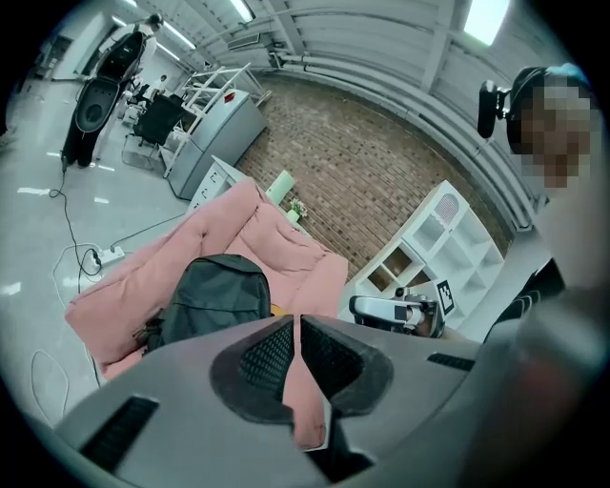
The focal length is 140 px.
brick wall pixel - (362, 181)
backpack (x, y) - (212, 295)
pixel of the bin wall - not in view
